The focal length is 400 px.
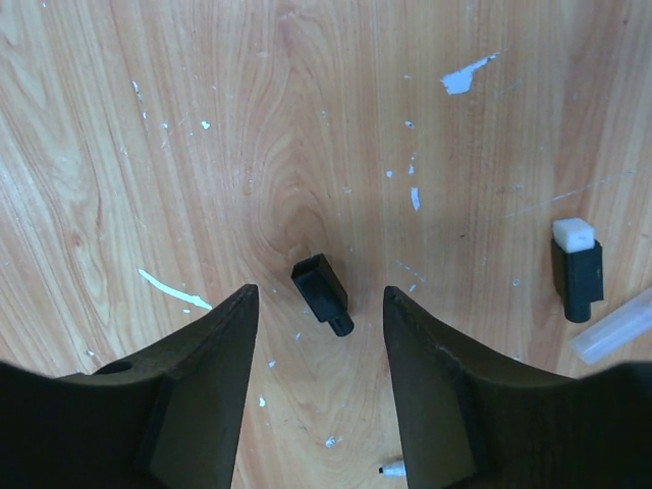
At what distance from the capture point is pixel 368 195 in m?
0.144

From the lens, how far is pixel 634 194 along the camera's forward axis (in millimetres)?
136

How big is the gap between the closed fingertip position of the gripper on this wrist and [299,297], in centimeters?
1.8

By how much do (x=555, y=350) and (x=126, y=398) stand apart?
0.173 m

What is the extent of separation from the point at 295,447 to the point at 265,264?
111 millimetres

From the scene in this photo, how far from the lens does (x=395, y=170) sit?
13.9 cm

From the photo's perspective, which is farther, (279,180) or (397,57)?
(279,180)

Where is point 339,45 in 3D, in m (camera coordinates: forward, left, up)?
(0.123, -0.005, 0.061)

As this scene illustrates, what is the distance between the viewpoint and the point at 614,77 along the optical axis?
0.121 metres

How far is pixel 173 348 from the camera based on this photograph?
0.285ft

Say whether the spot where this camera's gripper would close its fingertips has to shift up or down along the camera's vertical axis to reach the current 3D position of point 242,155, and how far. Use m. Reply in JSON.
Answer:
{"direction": "up", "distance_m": 0.050}

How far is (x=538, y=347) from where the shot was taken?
0.167 m

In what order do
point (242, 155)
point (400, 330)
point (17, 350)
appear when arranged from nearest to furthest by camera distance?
1. point (400, 330)
2. point (242, 155)
3. point (17, 350)

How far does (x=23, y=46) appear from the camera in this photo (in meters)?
0.130

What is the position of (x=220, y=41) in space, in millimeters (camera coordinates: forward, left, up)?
(125, 33, 64)

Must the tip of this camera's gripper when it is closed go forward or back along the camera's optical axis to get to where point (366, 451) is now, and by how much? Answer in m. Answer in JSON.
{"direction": "forward", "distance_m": 0.056}

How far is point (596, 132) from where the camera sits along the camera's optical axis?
128mm

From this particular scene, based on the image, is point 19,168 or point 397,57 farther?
point 19,168

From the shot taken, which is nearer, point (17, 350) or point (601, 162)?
point (601, 162)

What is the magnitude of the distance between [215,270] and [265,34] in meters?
0.090

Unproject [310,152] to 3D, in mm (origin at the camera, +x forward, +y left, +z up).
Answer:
(138, 5, 31)

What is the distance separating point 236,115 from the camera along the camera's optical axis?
135 mm

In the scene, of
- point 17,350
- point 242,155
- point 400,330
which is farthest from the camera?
point 17,350

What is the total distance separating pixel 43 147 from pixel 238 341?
107 millimetres

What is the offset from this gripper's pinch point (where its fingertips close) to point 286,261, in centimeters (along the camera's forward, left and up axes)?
(0.9, 0.8, 1.2)

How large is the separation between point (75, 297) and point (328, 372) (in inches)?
4.67

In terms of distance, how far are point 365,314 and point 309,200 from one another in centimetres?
5.5
